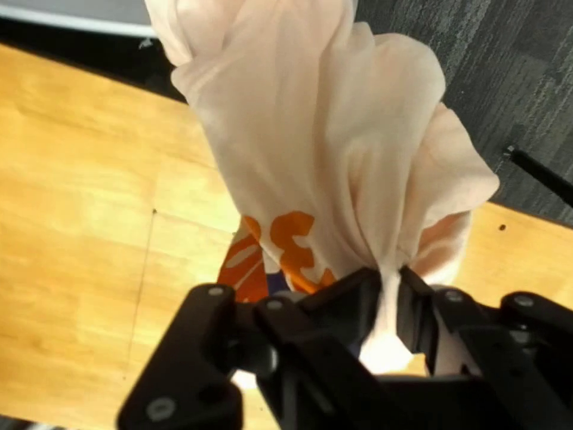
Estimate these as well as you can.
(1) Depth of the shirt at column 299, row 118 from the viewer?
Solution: 0.174 meters
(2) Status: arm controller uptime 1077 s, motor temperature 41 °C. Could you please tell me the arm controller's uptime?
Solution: 1077 s
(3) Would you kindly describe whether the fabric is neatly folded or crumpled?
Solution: The fabric is crumpled and bunched up.
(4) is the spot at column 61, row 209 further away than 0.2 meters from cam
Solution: yes
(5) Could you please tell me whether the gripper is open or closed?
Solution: Closed, pinching something
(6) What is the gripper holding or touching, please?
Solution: A pale peach cloth
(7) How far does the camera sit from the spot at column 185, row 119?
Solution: 0.474 meters
